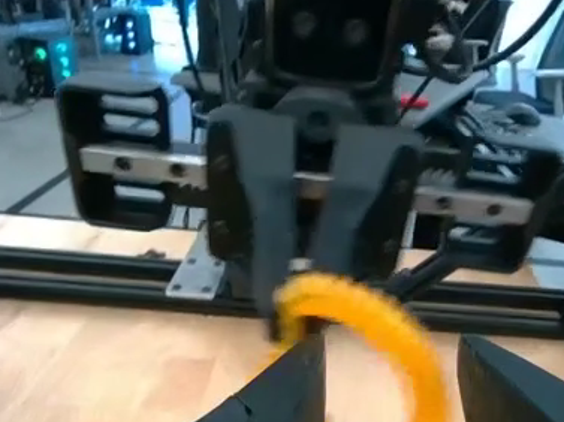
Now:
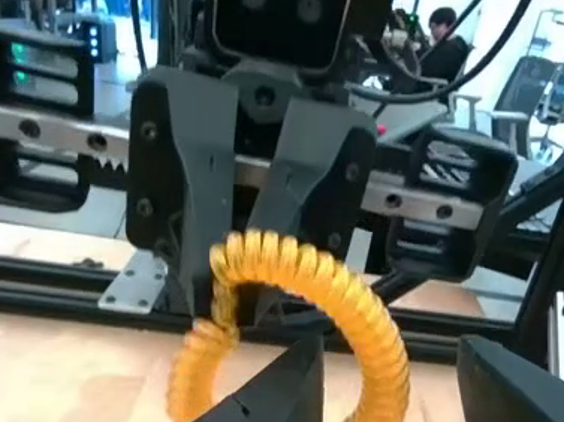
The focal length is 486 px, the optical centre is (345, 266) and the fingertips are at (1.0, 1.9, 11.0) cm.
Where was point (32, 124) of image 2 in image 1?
[124, 160]
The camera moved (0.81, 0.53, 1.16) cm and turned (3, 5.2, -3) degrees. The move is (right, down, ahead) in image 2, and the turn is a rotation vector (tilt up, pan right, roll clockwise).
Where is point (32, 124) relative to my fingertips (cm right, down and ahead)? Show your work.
Match in image 1: (124, 160)
Lens distortion: small
Corrected for the turn = (124, 160) rotated by (-3, -5.2, 3) degrees = (77, 169)
Shift in x = 77 - 32 = 45 px
Pixels from centre = 77 - 345 = -268 px
Depth = (focal length * move right - pixels from centre * move ahead) / shift = (486 * 0.81 - (-268) * 1.16) / 45 = (393.66 - (-310.88)) / 45 = 704.54 / 45 = 15.7 cm
Right of the camera = (x - centre x) * depth / focal length = (32 - 345) * 15.7 / 486 = -10.1 cm
Down from the camera = (y - centre y) * depth / focal length = (124 - 266) * 15.7 / 486 = -4.6 cm
From the fingertips = (right, down, depth) - fingertips = (-10.1, -4.6, 15.7) - (1.0, 1.9, 11.0) = (-11.1, -6.5, 4.7) cm
Would closing now pinch that exact spot? no
